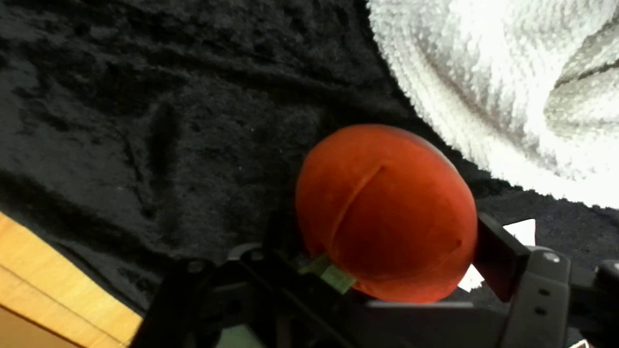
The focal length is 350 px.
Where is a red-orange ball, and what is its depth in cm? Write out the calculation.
Location: (388, 214)
Opposite edges: (310, 152), (465, 271)
Apparent size = sqrt((465 - 310)^2 + (271 - 152)^2) = 195 px
Real size: about 7.7 cm
Depth = focal length * real size / apparent size = 350 * 7.7 / 195 = 13.8 cm
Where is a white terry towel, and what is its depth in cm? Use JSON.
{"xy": [504, 64], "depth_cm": 11.7}
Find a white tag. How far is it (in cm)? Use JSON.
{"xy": [521, 228], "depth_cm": 20.4}
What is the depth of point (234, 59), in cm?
16.1
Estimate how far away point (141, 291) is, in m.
0.200
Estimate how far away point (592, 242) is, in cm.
21.1
